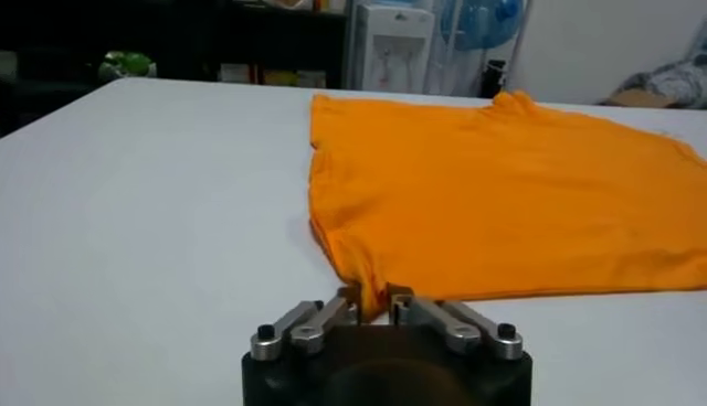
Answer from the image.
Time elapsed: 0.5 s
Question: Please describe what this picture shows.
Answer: A robotic gripper is pinching the corner of an orange garment laid on a white table, with a water dispenser and dark shelves in the background.

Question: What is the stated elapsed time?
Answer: 0.5 s

Question: i need the depth for point x=165, y=116
Answer: approximately 46.8 centimetres

Question: Is point x=559, y=388 located more distant from the camera compared to the shirt @ x=497, y=192? Write 1 for yes and 0 for no.
Answer: 0

Question: Tell me the distance from the camera to the spot @ x=156, y=211.
Answer: approximately 29.0 centimetres

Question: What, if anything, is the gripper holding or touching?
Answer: The gripper is holding a corner of an orange piece of fabric.

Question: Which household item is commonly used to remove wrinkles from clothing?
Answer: An iron

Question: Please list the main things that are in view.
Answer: Gripper, orange cloth, white table, water dispenser, shelves

